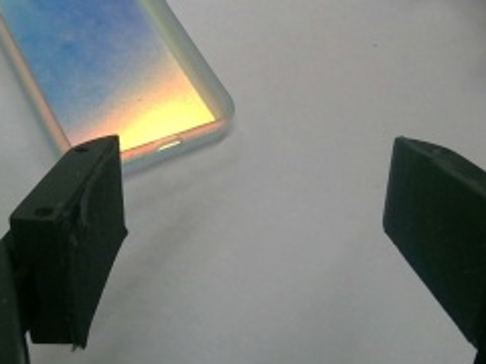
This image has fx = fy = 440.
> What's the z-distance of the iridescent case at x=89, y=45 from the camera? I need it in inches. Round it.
Around 7 inches.
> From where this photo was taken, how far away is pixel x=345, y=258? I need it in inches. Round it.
Around 7 inches.
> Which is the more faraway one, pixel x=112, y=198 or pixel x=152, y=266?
Pixel x=152, y=266.
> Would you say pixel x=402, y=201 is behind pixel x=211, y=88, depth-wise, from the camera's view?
No.
